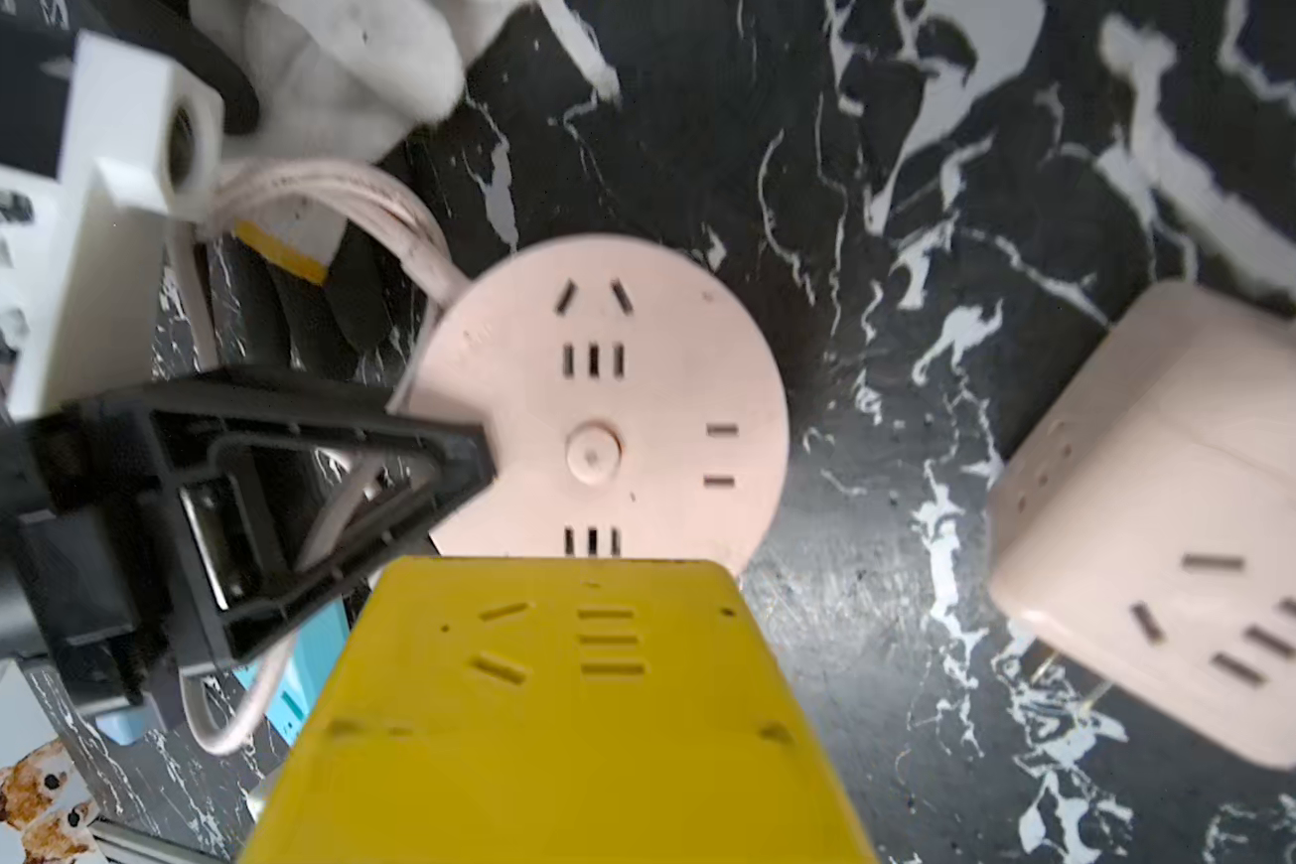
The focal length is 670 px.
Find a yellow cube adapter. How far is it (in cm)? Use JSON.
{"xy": [591, 719], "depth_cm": 7.5}
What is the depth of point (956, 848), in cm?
22.0
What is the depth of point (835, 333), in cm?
17.9
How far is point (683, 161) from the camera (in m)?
0.182
